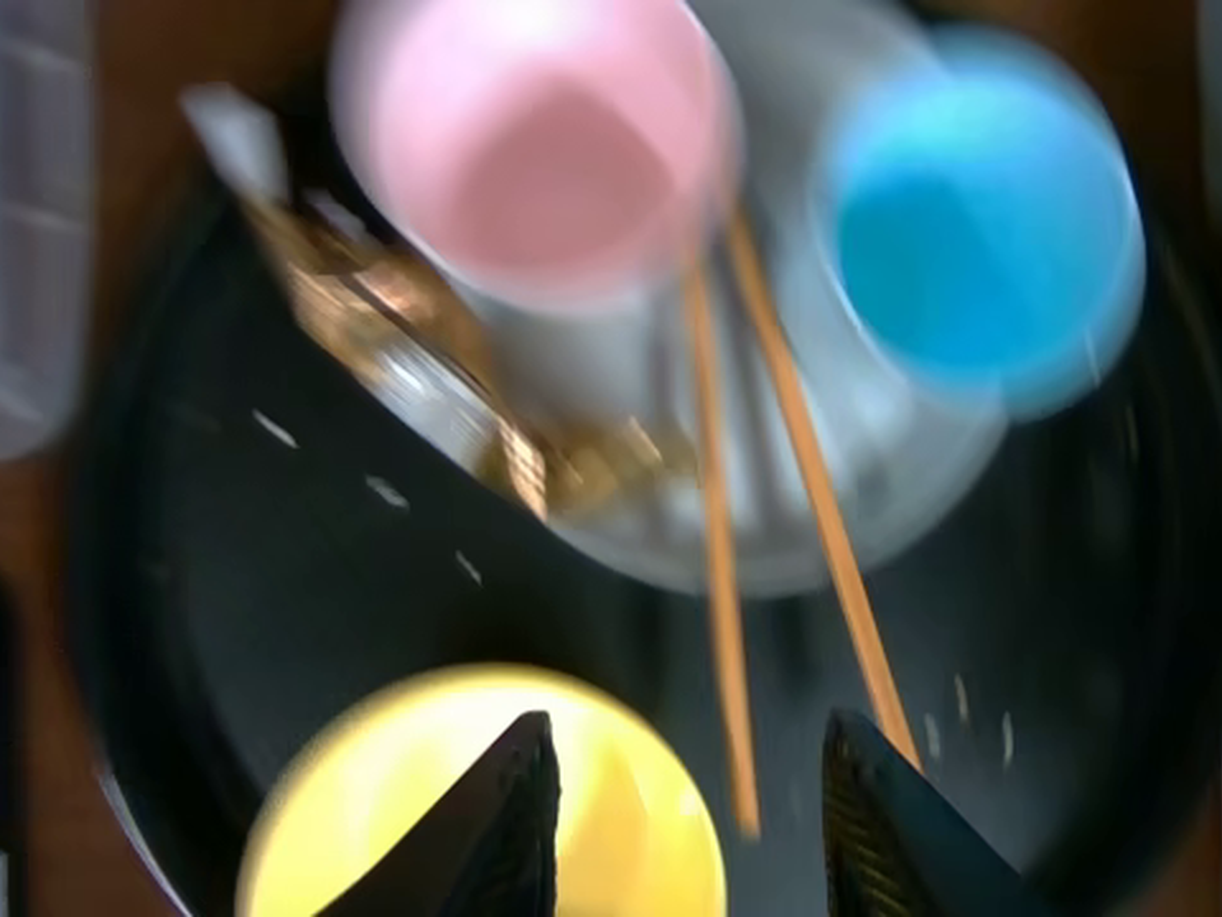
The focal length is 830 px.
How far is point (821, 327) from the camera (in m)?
0.267
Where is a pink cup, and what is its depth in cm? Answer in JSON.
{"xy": [579, 87], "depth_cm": 19.9}
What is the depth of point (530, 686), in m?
0.237
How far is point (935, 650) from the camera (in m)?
0.276
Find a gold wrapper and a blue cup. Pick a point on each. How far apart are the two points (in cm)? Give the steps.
Gold wrapper: pixel (380, 309), depth ~ 21.8 cm
Blue cup: pixel (976, 202), depth ~ 19.9 cm
Difference in the image plane ~ 15.3 cm
Depth difference = 21.8 - 19.9 = 1.9 cm
Total distance = sqrt(difference in the image plane**2 + depth difference**2) = sqrt(15.3**2 + 1.9**2) = 15.4 cm
